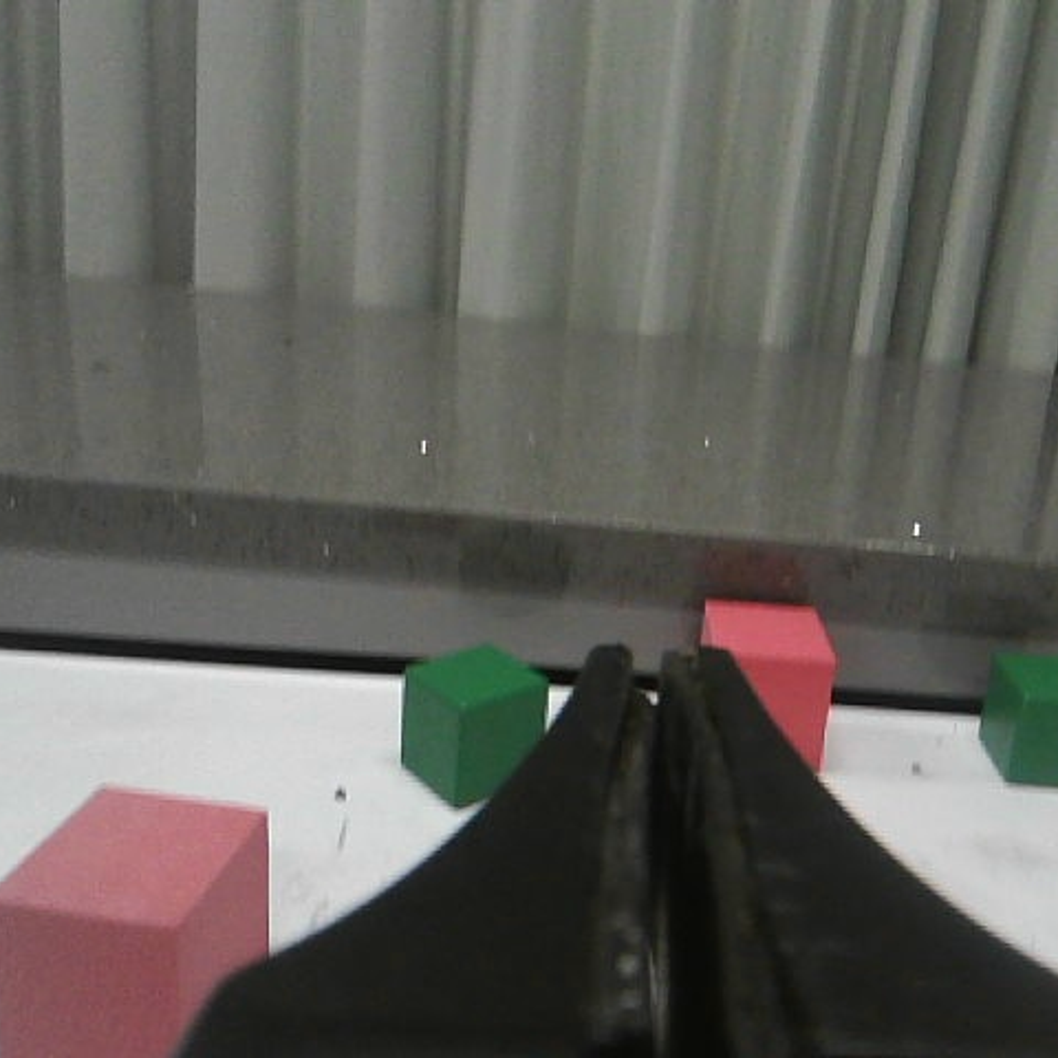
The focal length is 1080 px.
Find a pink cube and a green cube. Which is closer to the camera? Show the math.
Pink cube: at (113, 931), depth ≈ 31.4 cm
Green cube: at (1050, 710), depth ≈ 53.3 cm
Depths: 31.4 < 53.3
Answer: pink cube
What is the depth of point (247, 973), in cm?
5.9
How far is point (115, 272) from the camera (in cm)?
113.1
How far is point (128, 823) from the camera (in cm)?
35.2
